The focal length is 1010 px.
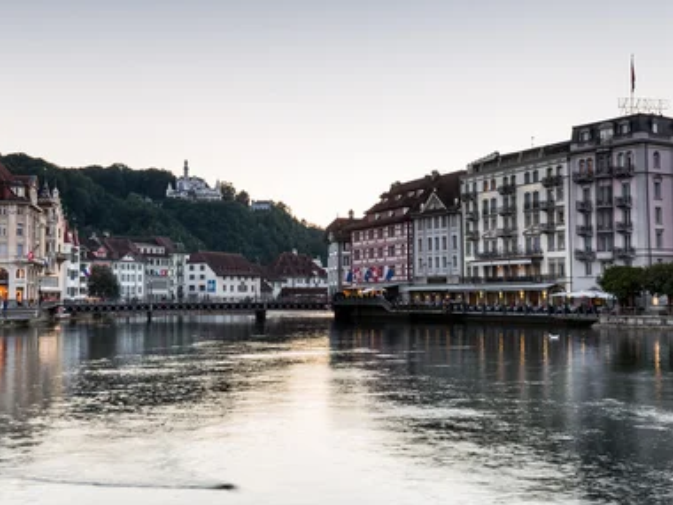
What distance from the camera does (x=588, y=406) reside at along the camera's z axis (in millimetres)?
36212

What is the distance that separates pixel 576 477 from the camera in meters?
23.0

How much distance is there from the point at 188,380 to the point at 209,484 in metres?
27.1

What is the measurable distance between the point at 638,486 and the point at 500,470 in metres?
3.43

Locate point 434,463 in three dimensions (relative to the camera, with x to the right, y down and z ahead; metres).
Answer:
(2.44, 5.24, 25.12)

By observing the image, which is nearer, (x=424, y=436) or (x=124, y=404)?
(x=424, y=436)

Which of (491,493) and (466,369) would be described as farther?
(466,369)

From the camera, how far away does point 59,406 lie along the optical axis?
37.9 meters

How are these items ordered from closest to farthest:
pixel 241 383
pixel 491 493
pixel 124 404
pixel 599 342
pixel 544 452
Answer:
pixel 491 493 → pixel 544 452 → pixel 124 404 → pixel 241 383 → pixel 599 342

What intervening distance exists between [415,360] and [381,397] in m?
21.7

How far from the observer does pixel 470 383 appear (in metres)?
46.0

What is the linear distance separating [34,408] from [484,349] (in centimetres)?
3998

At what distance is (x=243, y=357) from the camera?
2699 inches

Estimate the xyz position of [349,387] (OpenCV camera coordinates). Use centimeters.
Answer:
(60, 601, 4523)

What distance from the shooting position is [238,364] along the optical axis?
6122cm

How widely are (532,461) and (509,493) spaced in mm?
3870

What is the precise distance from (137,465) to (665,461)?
42.9ft

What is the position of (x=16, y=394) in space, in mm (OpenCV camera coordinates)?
(-13139, 5832, 42262)

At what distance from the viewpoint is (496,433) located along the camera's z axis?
30.0 meters

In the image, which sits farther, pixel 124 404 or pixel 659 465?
pixel 124 404

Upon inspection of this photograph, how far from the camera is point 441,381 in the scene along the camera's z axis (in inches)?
1853

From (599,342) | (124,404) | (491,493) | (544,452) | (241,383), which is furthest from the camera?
(599,342)

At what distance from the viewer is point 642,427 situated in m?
30.6
